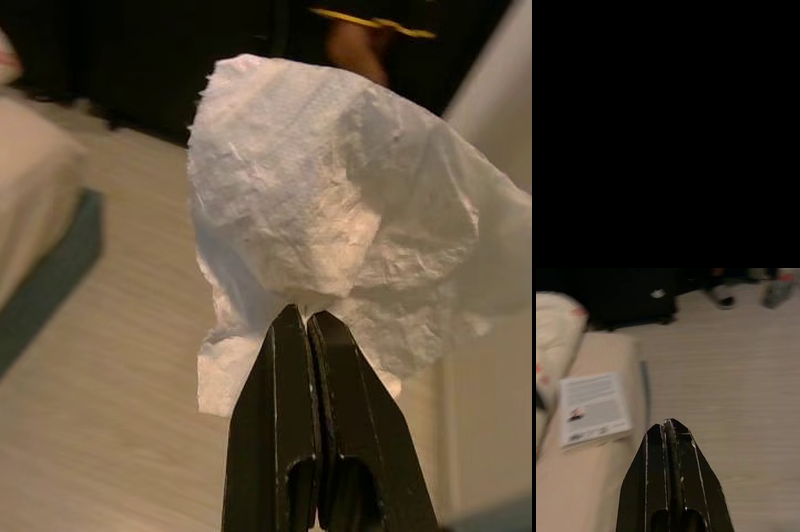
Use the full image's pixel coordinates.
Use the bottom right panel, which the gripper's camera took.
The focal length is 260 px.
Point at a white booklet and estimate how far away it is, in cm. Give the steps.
Position in the image: (594, 409)
Edges: (562, 413), (627, 402)
Size in the image = √((627 - 562)² + (413 - 402)²) = 66 px
Real size ≈ 14.4 cm
Depth = focal length × real size / size in the image = 260 × 14.4 / 66 = 56.7 cm
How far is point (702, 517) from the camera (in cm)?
6.5
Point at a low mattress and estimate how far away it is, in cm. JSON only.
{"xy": [564, 507], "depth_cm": 43.5}
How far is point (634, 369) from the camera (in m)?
0.751
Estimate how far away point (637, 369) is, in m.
0.767
